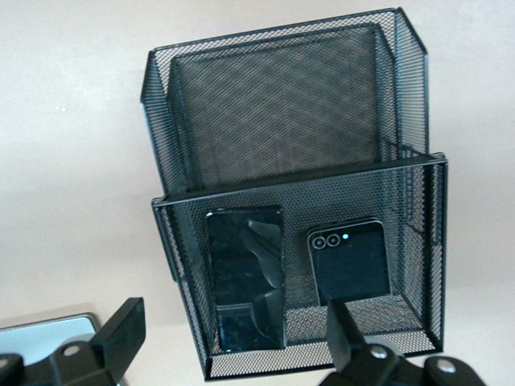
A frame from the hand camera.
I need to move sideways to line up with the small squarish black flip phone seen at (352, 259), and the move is 3.9 in right.
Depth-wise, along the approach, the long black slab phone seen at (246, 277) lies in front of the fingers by 5.3 in.
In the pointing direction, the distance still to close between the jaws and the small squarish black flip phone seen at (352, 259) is 5.0 in.
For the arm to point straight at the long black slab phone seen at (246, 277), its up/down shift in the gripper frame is 1.4 in down.
